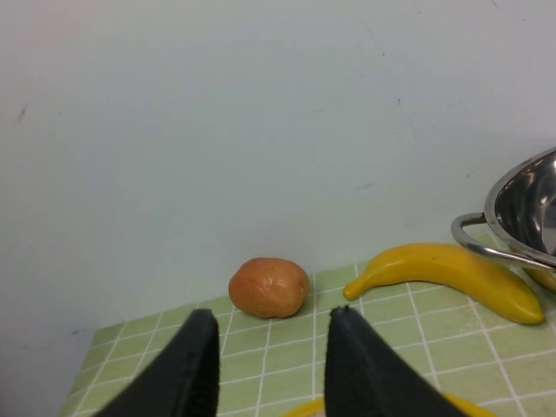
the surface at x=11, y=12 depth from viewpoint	17 inches
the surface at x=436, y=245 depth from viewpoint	18 inches
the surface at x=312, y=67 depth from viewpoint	18 inches
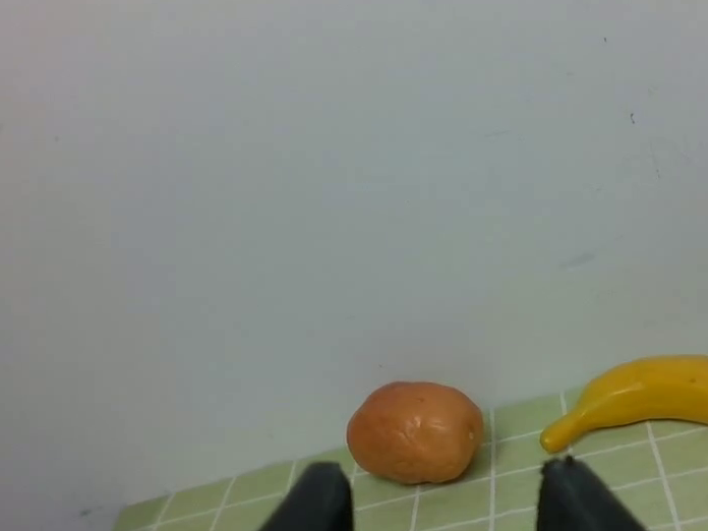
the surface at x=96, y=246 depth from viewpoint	20 inches
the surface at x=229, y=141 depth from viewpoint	19 inches
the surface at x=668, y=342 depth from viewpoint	20 inches
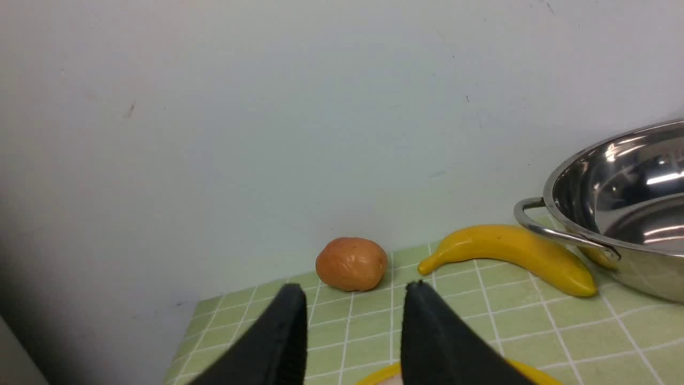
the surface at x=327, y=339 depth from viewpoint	17 inches
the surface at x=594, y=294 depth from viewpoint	15 inches
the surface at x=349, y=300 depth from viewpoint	19 inches
